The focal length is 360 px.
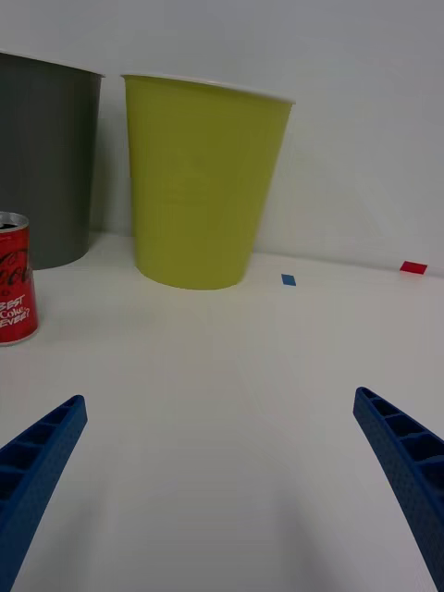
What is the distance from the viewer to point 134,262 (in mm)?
515

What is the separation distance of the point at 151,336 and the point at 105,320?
0.172ft

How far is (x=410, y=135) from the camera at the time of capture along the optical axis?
0.535 m

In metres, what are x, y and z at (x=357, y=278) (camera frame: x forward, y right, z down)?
(0.577, 0.218, -0.029)

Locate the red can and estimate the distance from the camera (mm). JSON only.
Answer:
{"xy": [16, 278], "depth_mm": 291}

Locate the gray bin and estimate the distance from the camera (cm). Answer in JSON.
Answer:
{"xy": [44, 158], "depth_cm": 39.6}

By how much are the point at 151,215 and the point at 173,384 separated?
0.215 meters

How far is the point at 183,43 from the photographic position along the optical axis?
0.480 metres

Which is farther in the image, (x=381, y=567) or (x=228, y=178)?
(x=228, y=178)

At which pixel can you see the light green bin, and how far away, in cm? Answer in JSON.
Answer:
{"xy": [201, 180], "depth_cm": 39.3}

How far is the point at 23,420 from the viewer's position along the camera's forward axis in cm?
24.6

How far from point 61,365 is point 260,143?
0.297 m

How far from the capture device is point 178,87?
34.1 centimetres

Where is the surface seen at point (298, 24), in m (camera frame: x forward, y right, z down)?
(0.470, 0.101, -0.357)

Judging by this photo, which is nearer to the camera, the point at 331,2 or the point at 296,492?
the point at 296,492

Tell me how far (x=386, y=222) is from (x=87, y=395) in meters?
0.537

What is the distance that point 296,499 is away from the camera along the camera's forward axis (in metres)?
0.223

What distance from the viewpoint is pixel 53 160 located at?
40.3cm

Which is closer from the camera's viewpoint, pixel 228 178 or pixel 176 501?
pixel 176 501

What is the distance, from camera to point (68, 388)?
0.279m
